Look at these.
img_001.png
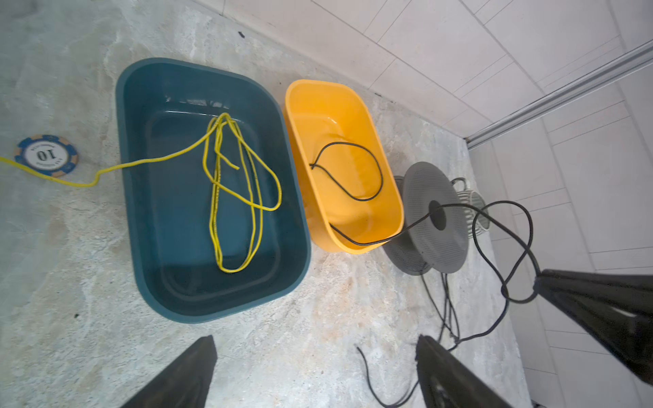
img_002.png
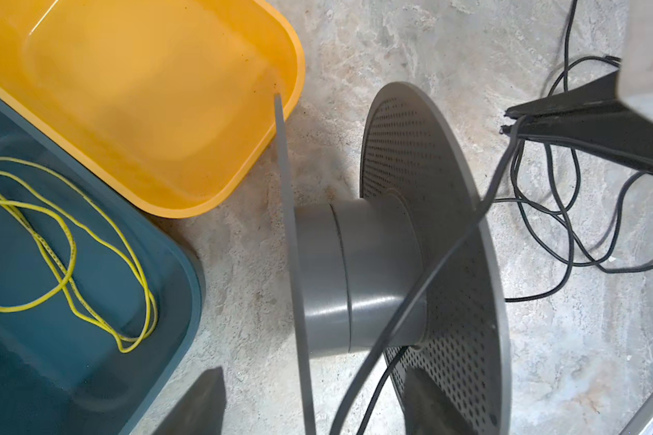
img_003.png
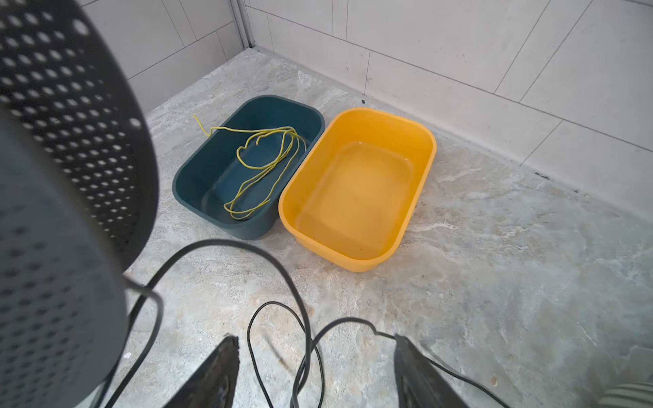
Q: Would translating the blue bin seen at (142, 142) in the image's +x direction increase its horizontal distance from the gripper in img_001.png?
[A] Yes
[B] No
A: B
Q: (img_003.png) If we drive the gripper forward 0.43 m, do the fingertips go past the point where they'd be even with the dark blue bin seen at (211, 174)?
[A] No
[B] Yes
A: B
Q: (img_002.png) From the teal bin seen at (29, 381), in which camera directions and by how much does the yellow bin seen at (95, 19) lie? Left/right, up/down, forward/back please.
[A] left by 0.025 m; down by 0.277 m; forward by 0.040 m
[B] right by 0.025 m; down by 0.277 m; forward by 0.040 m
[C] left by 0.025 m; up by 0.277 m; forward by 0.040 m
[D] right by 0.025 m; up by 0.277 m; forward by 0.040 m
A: D
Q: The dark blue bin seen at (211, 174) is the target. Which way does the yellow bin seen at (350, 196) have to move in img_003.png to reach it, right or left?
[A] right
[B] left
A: B
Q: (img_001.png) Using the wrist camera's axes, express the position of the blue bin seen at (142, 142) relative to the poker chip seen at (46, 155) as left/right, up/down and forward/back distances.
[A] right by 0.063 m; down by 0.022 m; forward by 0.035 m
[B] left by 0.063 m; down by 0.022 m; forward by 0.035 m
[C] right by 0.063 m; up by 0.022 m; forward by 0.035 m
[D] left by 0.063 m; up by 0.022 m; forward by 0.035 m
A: C
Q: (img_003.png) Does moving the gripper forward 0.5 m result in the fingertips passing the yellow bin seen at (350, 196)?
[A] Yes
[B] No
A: A
